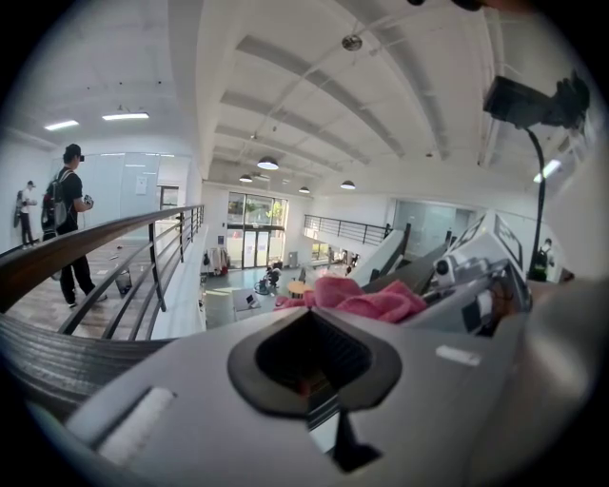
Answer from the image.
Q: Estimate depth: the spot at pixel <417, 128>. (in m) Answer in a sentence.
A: From the lens, the spot at pixel <417, 128> is about 2.593 m away.
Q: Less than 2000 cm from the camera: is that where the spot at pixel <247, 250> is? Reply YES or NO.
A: YES.
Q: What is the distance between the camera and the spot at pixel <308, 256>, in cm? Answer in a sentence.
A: From the lens, the spot at pixel <308, 256> is about 956.7 cm away.
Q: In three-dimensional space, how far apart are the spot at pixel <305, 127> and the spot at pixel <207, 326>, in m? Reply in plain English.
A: Straight-line distance, the spot at pixel <305, 127> to the spot at pixel <207, 326>: 6.592 m.
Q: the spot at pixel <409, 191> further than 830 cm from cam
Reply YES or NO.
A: NO.
